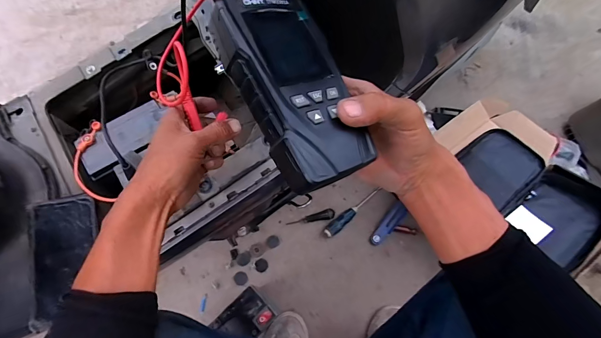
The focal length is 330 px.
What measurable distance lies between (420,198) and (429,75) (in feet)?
1.398

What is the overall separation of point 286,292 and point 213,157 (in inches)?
18.39

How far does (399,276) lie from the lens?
73.8 cm

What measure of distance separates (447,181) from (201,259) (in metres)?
0.637

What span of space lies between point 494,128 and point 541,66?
15.57 inches

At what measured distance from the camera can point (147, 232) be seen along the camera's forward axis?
313 millimetres

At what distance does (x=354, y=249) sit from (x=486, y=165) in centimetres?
34.4

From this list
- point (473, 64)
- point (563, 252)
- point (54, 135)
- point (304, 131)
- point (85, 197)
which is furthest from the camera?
point (473, 64)

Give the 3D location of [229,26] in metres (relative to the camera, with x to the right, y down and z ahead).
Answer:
(-0.052, -0.104, 0.236)

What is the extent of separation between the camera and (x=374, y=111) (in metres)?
0.243

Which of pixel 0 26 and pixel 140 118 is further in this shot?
pixel 0 26

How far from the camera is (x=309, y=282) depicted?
0.756 m

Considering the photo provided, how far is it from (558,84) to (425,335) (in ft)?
2.869

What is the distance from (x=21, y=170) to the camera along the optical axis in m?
0.470

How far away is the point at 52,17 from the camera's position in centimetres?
104.0

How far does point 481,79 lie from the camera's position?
0.962 metres

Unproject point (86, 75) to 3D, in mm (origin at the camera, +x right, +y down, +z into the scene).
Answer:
(-364, -159, 555)

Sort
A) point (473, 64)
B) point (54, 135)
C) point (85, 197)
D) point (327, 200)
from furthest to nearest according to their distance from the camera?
point (473, 64) → point (327, 200) → point (54, 135) → point (85, 197)

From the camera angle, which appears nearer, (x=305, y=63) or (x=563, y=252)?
(x=305, y=63)

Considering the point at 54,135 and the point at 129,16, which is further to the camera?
the point at 129,16

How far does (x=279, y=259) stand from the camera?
0.771m

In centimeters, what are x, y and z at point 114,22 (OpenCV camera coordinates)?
(-58.2, -45.8, 101.9)

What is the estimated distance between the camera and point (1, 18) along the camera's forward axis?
3.405ft
